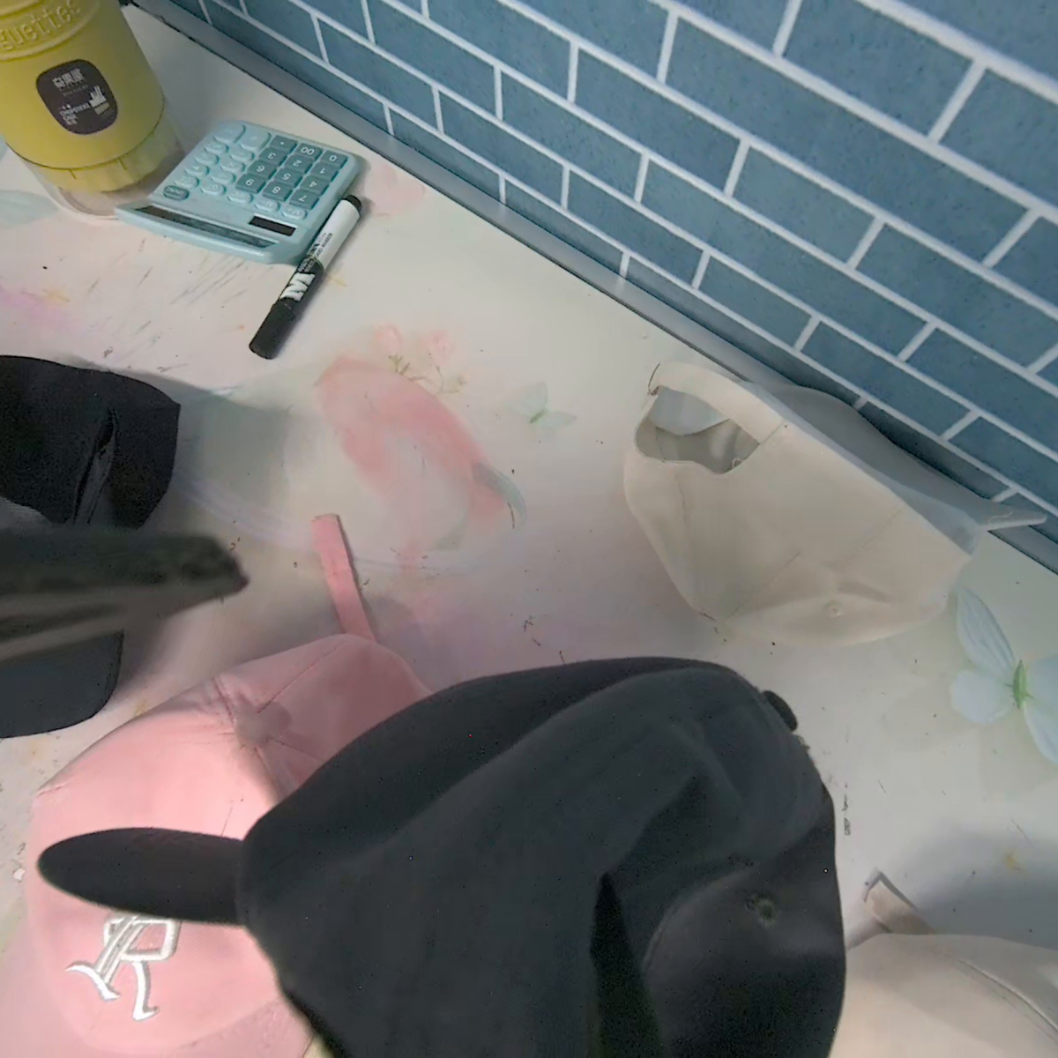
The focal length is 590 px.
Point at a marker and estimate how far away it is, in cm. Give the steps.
Pixel: (272, 332)
Edge pixels: (259, 354), (357, 197)
Size in pixels = sqrt((357 - 259)^2 + (354 - 197)^2) = 185 px
Real size: about 14.7 cm
Distance = focal length * real size / size in pixels = 590 * 14.7 / 185 = 46.9 cm
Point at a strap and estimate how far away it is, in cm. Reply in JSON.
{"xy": [325, 526], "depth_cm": 40.3}
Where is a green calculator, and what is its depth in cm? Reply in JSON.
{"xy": [249, 196], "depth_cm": 46.1}
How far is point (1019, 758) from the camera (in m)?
0.395
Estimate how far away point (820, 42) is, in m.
0.305
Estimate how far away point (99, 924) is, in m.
0.278
